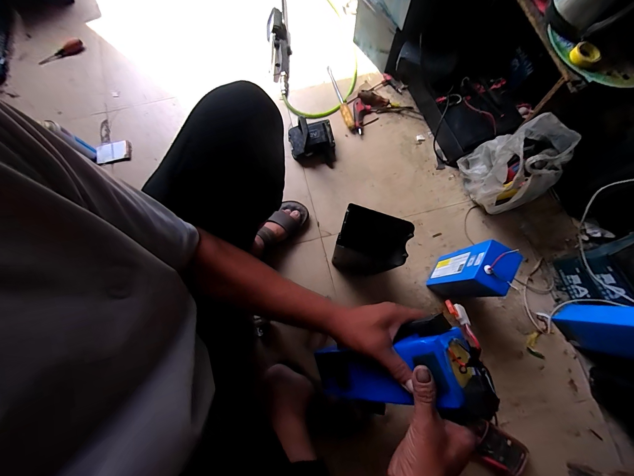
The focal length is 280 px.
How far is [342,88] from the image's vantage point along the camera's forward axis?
939mm

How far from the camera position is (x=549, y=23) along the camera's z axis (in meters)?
0.658

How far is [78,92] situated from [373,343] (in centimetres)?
127.2

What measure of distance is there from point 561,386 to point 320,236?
76.8 centimetres

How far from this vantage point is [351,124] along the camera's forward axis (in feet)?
2.928

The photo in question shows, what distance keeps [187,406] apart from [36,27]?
1.490 metres

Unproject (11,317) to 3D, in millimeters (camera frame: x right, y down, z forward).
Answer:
(-173, 45, 156)

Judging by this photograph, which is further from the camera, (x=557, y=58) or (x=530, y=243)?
(x=530, y=243)

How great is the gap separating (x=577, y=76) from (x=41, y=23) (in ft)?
5.518

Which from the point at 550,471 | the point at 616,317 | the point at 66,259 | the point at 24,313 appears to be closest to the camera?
the point at 24,313

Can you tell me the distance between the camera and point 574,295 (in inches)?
30.59

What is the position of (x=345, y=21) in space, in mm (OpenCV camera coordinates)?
(110, -844, 1076)

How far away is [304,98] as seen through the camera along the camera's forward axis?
3.114ft

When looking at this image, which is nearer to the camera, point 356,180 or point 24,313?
point 24,313

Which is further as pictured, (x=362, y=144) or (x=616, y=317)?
(x=362, y=144)

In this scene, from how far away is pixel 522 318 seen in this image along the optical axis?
78.0 centimetres

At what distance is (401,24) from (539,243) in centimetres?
76.1

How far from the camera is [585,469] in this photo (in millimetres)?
675

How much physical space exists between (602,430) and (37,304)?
1.147 meters

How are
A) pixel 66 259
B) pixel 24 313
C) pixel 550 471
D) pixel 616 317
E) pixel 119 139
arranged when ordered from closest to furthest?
pixel 24 313 → pixel 66 259 → pixel 616 317 → pixel 550 471 → pixel 119 139

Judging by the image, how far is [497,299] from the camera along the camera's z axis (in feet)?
2.621

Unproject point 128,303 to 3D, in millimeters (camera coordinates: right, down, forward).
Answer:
(-155, 54, 228)

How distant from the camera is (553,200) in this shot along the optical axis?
34.34 inches
